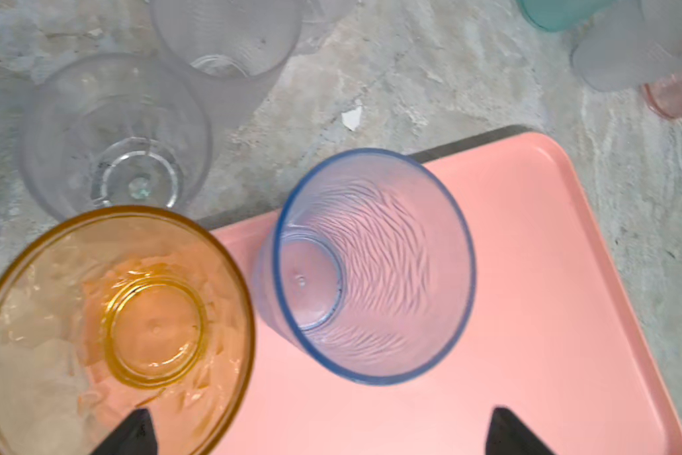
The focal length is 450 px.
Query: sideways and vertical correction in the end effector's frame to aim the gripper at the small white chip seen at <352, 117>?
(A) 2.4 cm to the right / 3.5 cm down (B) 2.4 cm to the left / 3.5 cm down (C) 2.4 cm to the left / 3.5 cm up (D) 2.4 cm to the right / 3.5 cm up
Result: A
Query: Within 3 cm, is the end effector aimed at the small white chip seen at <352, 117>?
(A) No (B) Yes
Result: A
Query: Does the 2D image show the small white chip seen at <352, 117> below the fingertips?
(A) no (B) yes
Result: A
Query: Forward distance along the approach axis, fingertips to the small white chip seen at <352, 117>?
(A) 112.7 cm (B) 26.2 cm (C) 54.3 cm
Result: B
